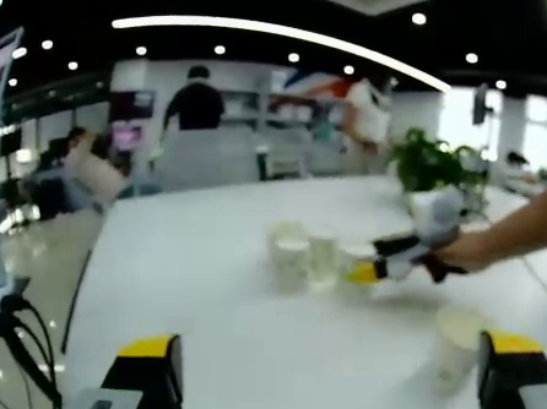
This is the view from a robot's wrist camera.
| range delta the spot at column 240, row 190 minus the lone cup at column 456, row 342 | 93 cm |
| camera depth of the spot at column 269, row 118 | 538 cm |
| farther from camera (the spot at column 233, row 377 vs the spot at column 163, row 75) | the spot at column 163, row 75 |
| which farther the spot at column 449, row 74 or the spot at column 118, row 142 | the spot at column 449, row 74 |
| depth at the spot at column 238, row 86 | 497 cm |
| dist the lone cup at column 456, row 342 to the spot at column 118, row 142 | 318 cm |
